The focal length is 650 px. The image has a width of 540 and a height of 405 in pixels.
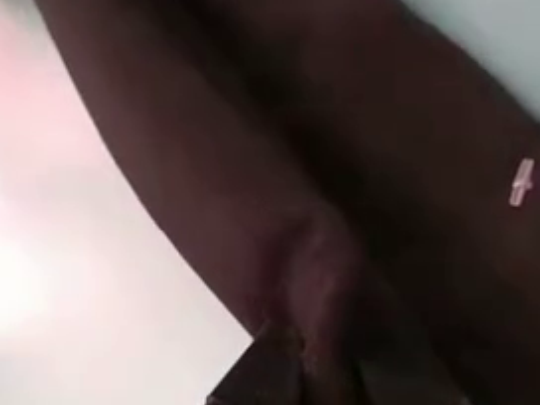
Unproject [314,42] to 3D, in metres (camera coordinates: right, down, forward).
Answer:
(0.011, -0.039, 0.159)

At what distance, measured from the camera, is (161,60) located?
16.0 centimetres

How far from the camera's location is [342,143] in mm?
157

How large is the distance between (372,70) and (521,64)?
33 millimetres

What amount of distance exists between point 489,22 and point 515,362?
73 millimetres

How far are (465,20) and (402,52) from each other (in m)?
0.01

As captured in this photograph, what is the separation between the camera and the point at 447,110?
5.71 inches

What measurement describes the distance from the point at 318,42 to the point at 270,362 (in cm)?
9.6

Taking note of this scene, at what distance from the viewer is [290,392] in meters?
0.08

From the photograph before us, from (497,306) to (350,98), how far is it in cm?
5.9

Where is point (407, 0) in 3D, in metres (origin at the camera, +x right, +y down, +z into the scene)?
(0.031, -0.046, 0.150)

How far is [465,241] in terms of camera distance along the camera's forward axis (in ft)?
0.47

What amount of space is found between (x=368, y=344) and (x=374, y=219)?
0.199 ft

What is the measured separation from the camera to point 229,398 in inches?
2.89

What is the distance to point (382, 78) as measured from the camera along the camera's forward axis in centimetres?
15.2

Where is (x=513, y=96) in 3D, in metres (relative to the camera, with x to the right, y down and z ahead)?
(0.051, -0.022, 0.138)

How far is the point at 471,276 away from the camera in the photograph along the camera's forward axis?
14.2cm

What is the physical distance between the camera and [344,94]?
0.16 metres
